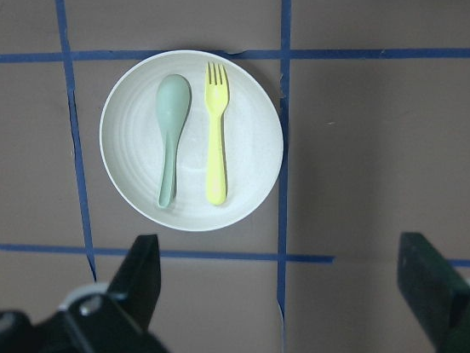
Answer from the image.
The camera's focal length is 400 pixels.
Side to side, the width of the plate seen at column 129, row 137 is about 20 centimetres.
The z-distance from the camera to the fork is 42 centimetres.
